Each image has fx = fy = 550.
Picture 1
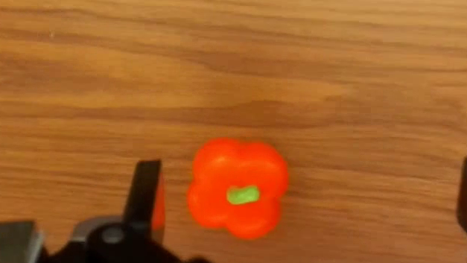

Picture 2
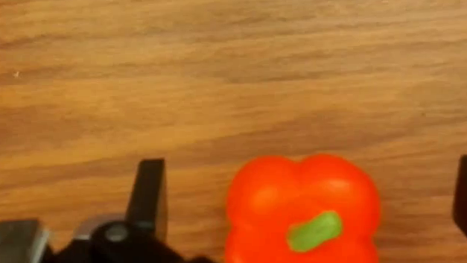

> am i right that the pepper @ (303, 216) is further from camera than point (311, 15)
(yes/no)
No
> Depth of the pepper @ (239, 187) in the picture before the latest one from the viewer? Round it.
Approx. 27 centimeters
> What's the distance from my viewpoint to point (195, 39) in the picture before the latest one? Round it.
Approx. 30 centimeters
